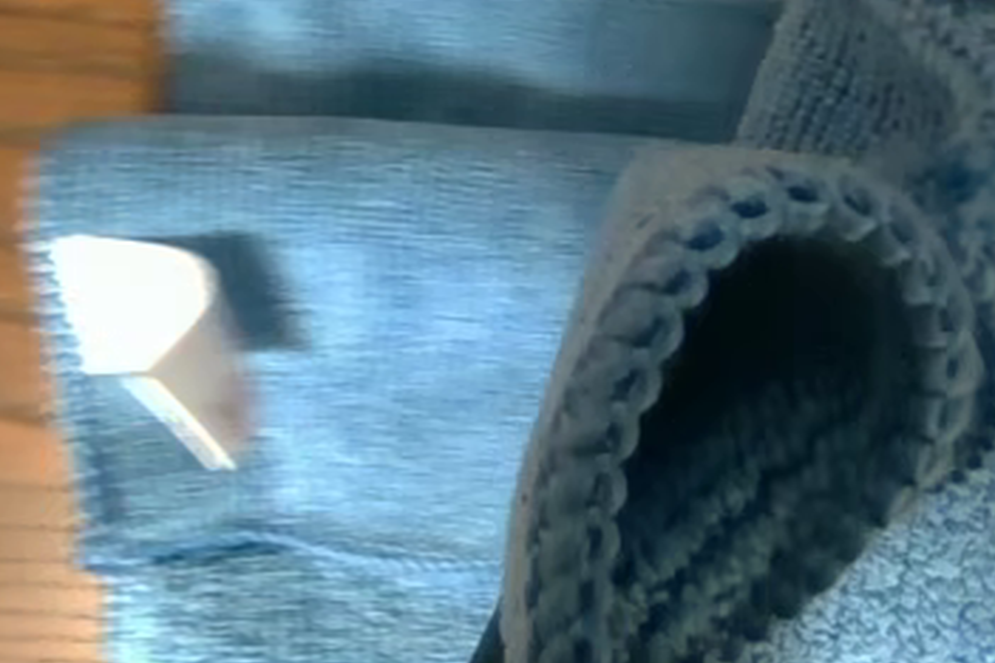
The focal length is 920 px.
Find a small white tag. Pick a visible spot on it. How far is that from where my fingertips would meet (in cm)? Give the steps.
Where the fingertips would meet: pixel (573, 631), depth ≈ 9.5 cm
Small white tag: pixel (140, 287), depth ≈ 12.9 cm
Forward = object depth − fingertip depth = 12.9 − 9.5 = 3.4 cm
Right of the fingertips ≈ -6.1 cm
Down from the fingertips ≈ -3.6 cm
Straight-line distance = √(forward² + right² + down²) = √(3.4² + (-6.1)² + (-3.6)²) = 7.9 cm
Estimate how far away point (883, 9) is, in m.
0.110
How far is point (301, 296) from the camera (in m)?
0.132
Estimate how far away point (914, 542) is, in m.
0.122
